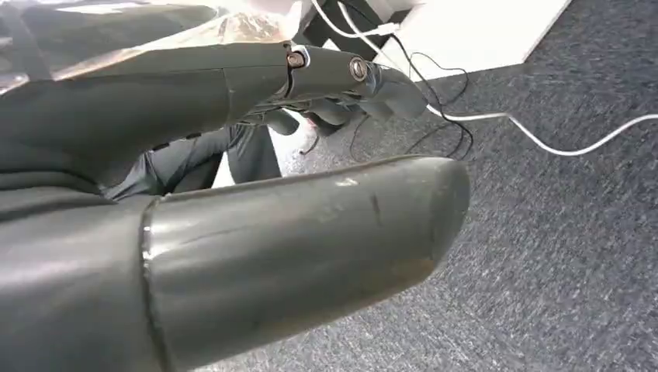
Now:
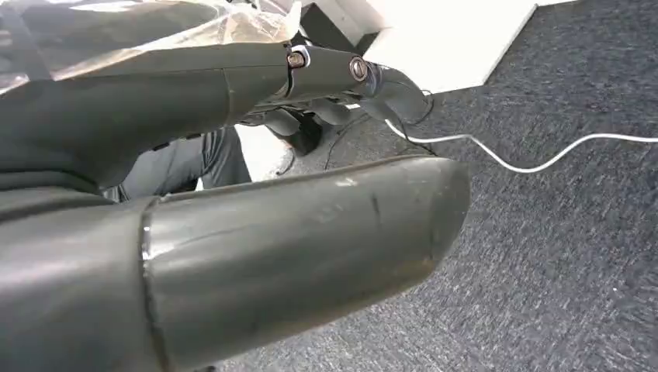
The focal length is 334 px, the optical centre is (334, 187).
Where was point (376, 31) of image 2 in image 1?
[408, 8]
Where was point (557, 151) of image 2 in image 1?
[605, 133]
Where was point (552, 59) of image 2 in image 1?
[604, 34]
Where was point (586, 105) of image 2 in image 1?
[641, 84]
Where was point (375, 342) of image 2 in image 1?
[397, 323]
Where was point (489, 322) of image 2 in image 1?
[520, 309]
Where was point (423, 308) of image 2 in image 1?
[449, 291]
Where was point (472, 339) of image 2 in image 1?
[500, 326]
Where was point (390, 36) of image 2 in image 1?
[423, 13]
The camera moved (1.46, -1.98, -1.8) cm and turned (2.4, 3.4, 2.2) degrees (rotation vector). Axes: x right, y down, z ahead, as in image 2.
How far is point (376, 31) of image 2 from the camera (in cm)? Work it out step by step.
Match in image 1: (408, 8)
Lens distortion: small
Corrected for the turn = (408, 8) rotated by (-2.4, -3.4, -2.2) degrees = (380, 25)
Shift in y = 25 - 31 = -6 px, too small to triangulate
Depth by eye: about 143.9 cm
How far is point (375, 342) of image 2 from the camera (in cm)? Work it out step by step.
Match in image 1: (397, 323)
Lens distortion: small
Corrected for the turn = (397, 323) rotated by (-2.4, -3.4, -2.2) degrees = (383, 336)
Shift in x = 383 - 375 = 8 px, too small to triangulate
Depth by eye: about 68.7 cm
